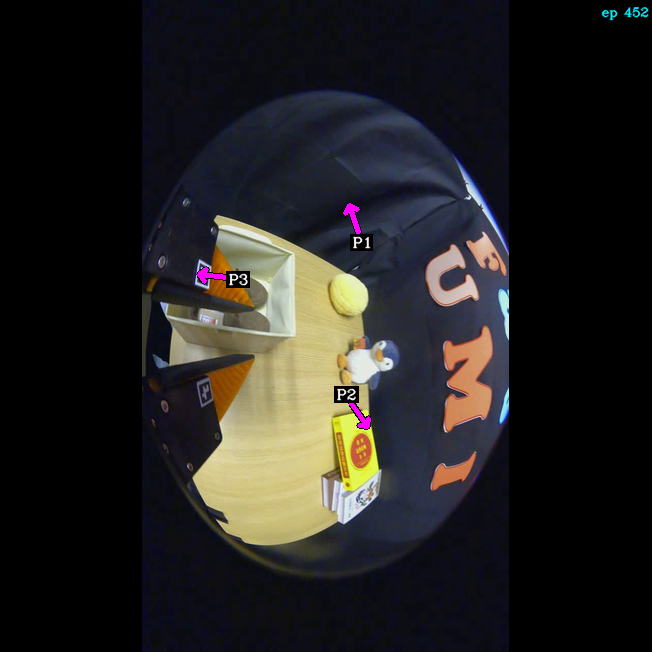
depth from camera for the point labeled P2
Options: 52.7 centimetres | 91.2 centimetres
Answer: 52.7 centimetres
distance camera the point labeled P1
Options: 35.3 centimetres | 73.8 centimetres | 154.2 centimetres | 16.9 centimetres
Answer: 73.8 centimetres
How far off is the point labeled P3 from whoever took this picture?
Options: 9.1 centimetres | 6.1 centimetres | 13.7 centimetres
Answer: 6.1 centimetres
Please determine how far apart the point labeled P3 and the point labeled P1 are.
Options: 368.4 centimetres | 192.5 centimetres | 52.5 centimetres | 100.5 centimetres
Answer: 100.5 centimetres
